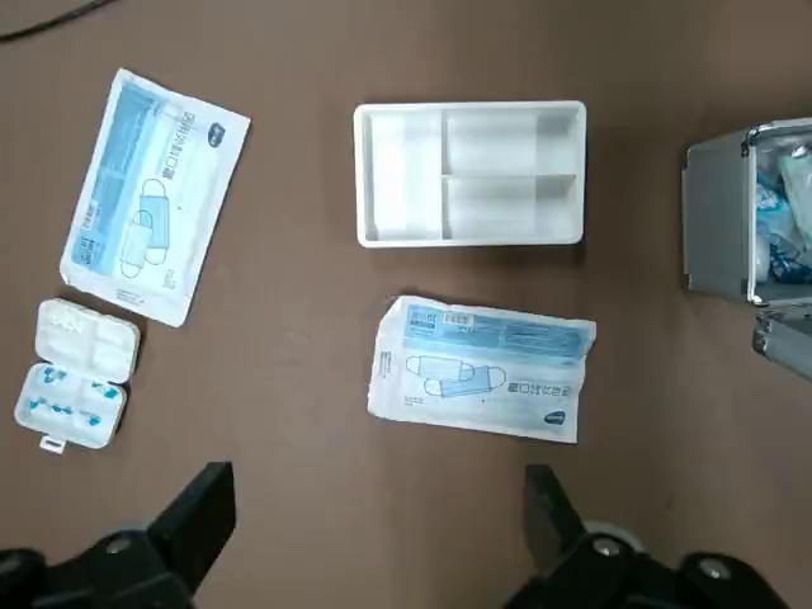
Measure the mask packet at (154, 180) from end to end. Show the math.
Actual size ≈ 24.1 cm
Edge pixels: (115, 303), (183, 95)
Apparent size = √((183 − 115)² + (303 − 95)²) = 219 px
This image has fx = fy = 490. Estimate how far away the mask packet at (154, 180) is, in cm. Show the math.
Depth = focal length × actual size / apparent size = 490 × 24.1 / 219 = 53.9 cm
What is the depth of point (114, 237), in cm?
54.0
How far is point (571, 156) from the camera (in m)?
0.53
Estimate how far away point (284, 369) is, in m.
0.57
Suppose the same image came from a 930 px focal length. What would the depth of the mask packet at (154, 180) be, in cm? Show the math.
Depth = focal length × actual size / apparent size = 930 × 24.1 / 219 = 102.3 cm
